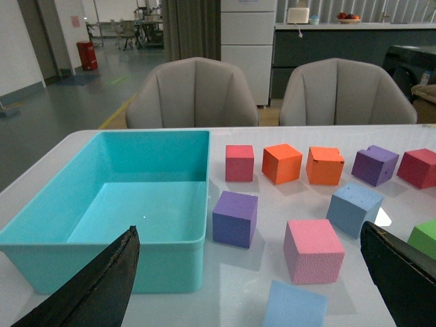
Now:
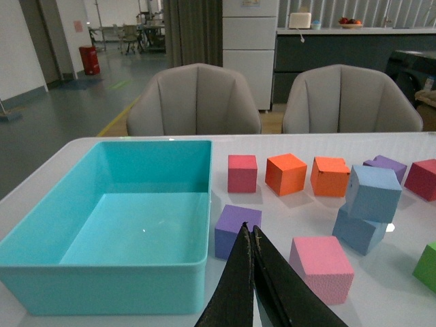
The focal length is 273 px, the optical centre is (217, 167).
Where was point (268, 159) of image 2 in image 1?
[265, 149]
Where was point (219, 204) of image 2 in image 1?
[216, 191]
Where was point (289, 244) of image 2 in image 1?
[284, 227]
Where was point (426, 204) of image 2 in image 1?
[417, 192]
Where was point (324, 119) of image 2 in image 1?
[321, 112]
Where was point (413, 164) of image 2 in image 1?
[405, 153]
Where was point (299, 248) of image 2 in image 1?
[293, 230]
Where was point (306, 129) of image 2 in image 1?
[303, 121]
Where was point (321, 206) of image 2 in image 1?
[316, 193]
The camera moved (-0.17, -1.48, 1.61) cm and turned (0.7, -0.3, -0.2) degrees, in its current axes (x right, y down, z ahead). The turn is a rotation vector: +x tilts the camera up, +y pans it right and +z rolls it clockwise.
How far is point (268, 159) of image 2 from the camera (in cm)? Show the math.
Same point in image 1: (265, 149)
Lens distortion: small
Corrected for the turn = (265, 149) rotated by (-0.7, 0.3, 0.2) degrees = (266, 153)
Shift in y = 153 - 159 = -6 px, too small to triangulate
Depth by eye ≈ 56.6 cm
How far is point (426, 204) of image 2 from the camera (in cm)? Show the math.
Same point in image 1: (417, 192)
Lens distortion: small
Corrected for the turn = (417, 192) rotated by (-0.7, 0.3, 0.2) degrees = (419, 196)
Shift in y = 196 - 204 = -8 px, too small to triangulate
Depth by eye ≈ 53.2 cm
